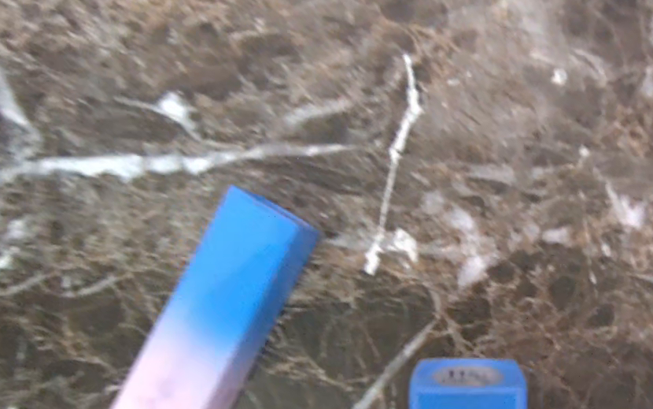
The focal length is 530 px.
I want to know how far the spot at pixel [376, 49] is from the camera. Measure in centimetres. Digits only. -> 14.8
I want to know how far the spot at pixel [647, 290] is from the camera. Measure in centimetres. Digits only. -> 12.1
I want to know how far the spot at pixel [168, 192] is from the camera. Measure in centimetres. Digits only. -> 15.9
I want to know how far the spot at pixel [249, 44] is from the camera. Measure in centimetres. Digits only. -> 15.8
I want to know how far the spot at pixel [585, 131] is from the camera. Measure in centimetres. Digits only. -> 13.0
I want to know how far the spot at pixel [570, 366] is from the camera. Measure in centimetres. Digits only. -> 12.4
